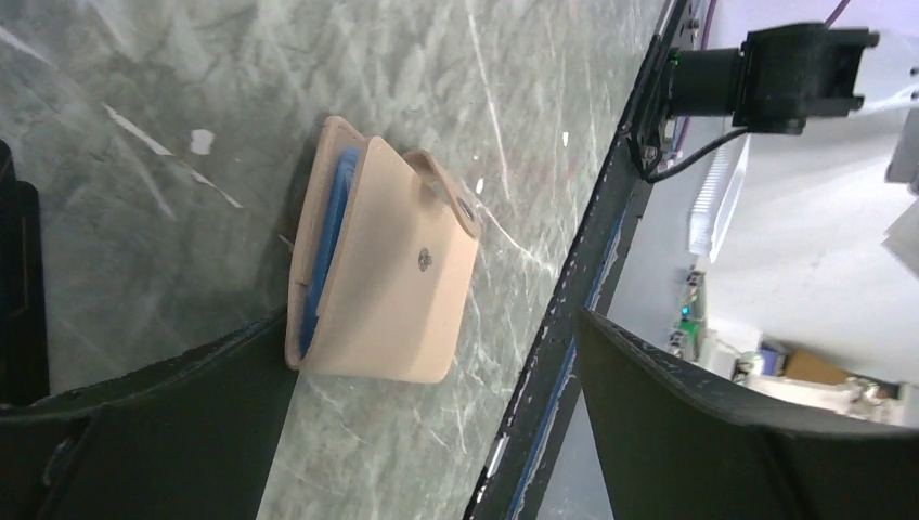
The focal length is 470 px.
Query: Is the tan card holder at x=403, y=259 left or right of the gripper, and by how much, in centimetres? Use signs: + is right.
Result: -1.4
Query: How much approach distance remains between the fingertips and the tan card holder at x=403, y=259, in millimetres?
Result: 26
